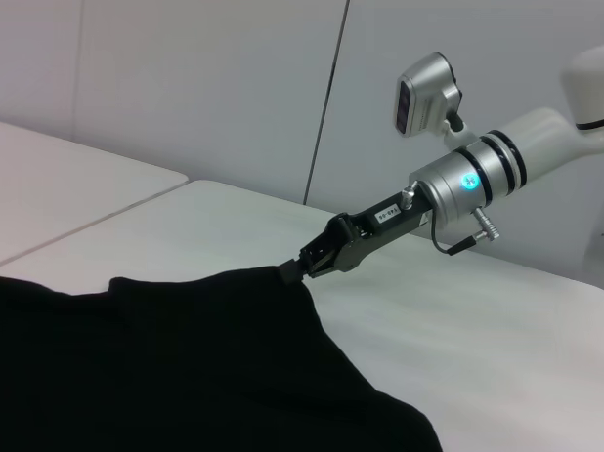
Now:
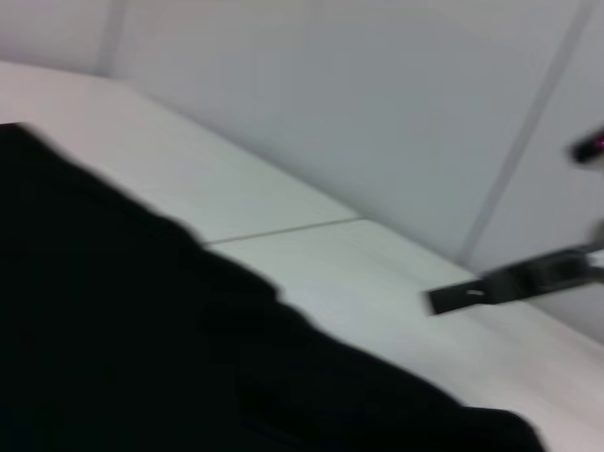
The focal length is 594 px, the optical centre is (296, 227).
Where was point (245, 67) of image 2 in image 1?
[2, 40]
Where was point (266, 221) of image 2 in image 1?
[63, 218]
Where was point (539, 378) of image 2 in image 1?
[393, 304]
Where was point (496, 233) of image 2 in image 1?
[324, 162]
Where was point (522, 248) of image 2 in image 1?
[353, 171]
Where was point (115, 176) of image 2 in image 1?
out of view
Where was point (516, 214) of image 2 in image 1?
[339, 137]
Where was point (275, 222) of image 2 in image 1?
[75, 216]
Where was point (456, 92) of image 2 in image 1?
[246, 21]
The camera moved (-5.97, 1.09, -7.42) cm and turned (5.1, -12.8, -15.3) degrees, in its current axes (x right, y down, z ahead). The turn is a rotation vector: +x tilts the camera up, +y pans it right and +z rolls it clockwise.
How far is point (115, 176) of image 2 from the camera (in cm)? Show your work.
Same point in image 1: out of view, so can't triangulate
Depth by eye ≈ 68.5 cm
